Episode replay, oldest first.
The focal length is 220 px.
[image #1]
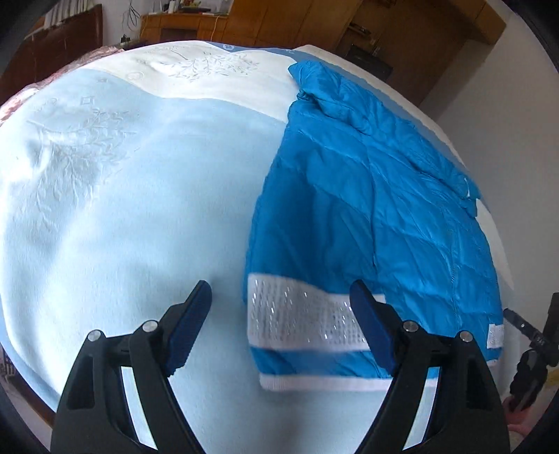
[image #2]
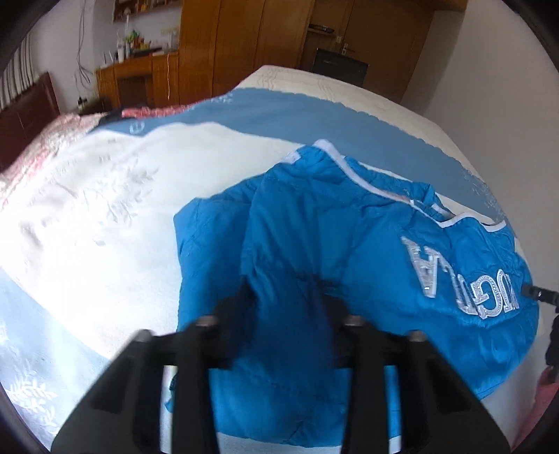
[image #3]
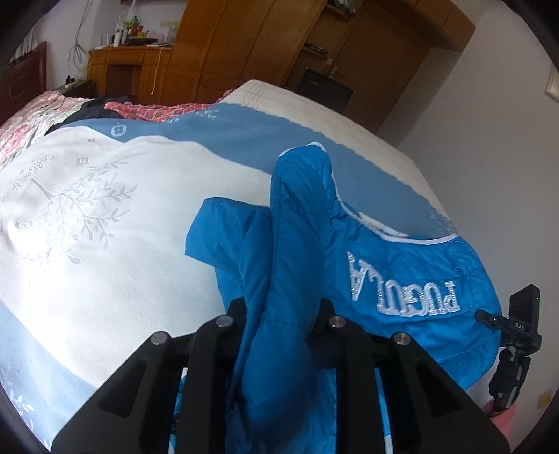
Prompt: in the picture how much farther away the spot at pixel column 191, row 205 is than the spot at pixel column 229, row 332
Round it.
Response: 16 cm

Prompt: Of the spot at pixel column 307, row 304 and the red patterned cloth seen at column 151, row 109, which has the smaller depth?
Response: The spot at pixel column 307, row 304

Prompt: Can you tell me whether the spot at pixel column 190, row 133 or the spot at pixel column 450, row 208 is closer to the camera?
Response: The spot at pixel column 190, row 133

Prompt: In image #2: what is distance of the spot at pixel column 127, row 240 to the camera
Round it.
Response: 18 cm

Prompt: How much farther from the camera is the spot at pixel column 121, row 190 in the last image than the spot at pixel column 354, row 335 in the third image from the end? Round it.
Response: 7 cm

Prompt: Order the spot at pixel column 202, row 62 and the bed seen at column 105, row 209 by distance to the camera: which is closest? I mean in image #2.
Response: The bed seen at column 105, row 209

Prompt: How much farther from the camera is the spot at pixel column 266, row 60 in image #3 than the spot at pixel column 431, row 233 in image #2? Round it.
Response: 115 cm

